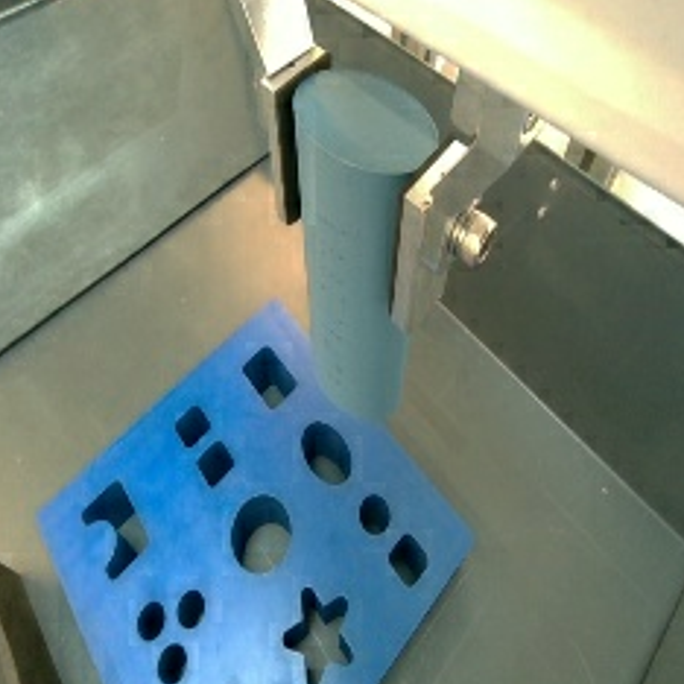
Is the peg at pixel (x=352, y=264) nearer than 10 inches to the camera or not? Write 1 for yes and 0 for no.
1
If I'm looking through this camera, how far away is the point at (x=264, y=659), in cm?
Roughly 29.3 centimetres
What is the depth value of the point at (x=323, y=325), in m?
Roughly 0.158 metres
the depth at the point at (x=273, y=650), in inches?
Roughly 11.6 inches
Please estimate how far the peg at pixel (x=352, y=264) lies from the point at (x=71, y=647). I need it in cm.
Roughly 34.6 centimetres
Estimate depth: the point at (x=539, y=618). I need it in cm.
Roughly 35.4 centimetres
